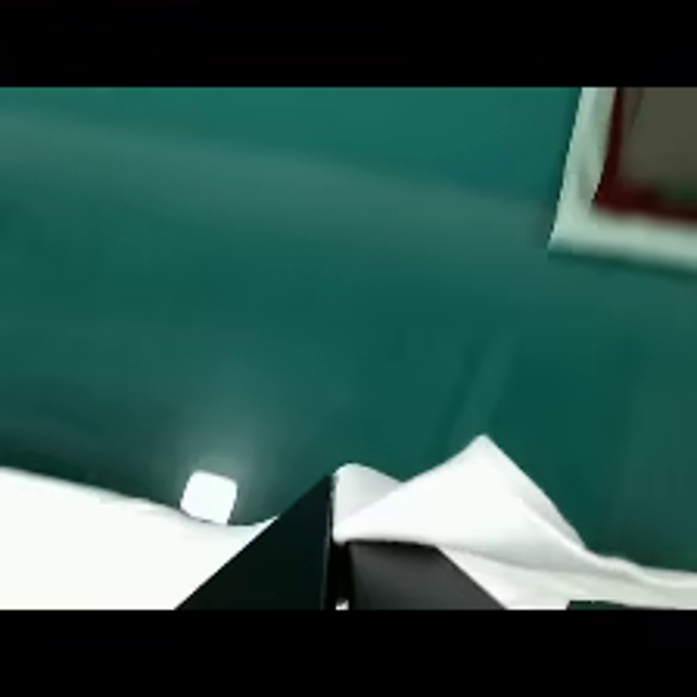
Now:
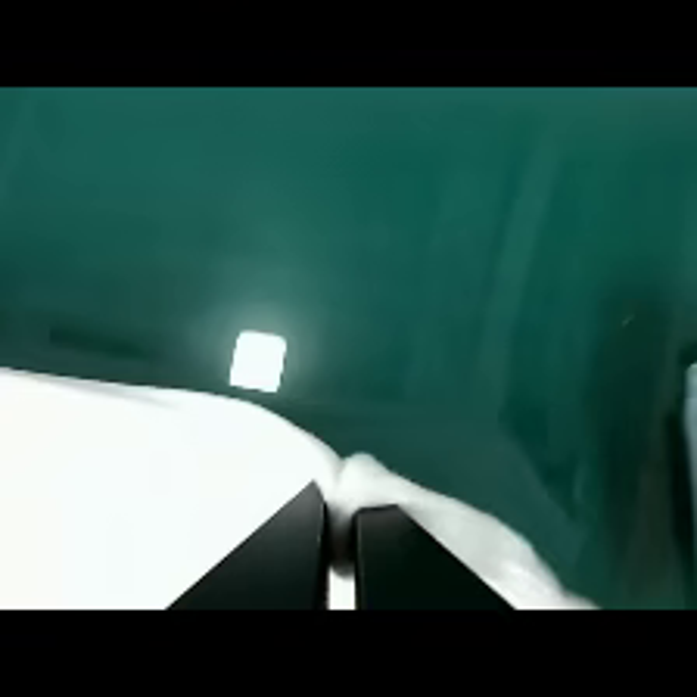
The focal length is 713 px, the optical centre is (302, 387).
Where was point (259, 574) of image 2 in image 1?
on the gripper
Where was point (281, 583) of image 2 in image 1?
on the gripper
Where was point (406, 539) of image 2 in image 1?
on the gripper
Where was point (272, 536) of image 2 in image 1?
on the gripper
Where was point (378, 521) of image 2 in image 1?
on the gripper
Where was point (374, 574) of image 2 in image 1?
on the gripper
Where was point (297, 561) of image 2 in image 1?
on the gripper
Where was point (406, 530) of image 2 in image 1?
on the gripper
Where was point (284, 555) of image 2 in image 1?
on the gripper
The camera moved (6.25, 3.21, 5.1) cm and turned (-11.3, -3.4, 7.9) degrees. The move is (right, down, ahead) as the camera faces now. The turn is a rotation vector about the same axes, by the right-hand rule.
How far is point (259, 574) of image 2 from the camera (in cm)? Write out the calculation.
In image 1: it moves with the camera, so can't triangulate
Estimated depth ≈ 11.5 cm
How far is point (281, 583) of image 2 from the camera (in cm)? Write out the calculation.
In image 1: it moves with the camera, so can't triangulate
Estimated depth ≈ 11.2 cm
